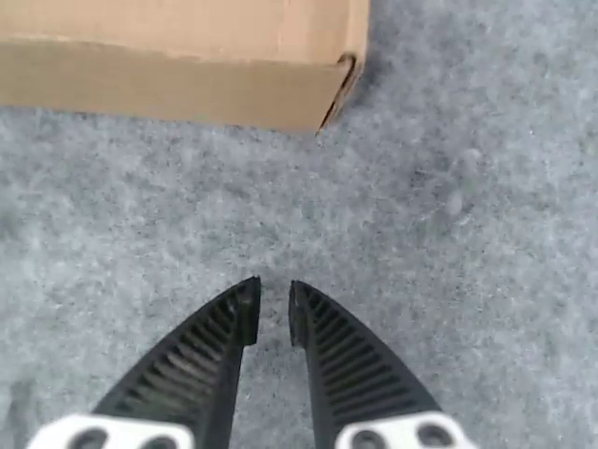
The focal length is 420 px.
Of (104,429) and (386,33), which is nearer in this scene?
(104,429)

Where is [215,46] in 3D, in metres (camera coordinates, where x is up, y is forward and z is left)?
(0.066, 0.156, 0.034)

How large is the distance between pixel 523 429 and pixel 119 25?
0.207 m

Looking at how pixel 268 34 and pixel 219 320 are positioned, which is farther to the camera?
pixel 268 34

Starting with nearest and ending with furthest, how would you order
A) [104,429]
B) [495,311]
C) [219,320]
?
[104,429] → [219,320] → [495,311]

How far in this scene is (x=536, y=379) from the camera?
0.502 feet

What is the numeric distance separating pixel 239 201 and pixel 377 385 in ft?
0.269

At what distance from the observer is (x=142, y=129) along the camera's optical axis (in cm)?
15.6

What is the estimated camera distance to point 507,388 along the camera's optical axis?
0.153 m

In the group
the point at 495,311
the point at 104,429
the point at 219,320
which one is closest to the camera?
the point at 104,429

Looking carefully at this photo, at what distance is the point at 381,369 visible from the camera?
0.306 feet

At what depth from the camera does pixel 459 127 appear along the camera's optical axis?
6.38 inches

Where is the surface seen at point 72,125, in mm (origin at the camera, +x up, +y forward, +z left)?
(36, 154, 86)

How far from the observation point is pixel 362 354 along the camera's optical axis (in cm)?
9.8

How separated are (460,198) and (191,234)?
0.325 ft

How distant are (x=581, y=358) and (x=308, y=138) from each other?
133 millimetres

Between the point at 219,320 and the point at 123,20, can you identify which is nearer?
the point at 219,320

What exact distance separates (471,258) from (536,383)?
50mm

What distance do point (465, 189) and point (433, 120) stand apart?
2.9 cm

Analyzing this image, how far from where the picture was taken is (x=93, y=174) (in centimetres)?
15.0

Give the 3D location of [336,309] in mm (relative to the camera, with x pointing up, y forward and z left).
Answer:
(-22, 113, -8)

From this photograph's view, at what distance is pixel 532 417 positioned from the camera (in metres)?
0.151

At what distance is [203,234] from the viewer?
144mm
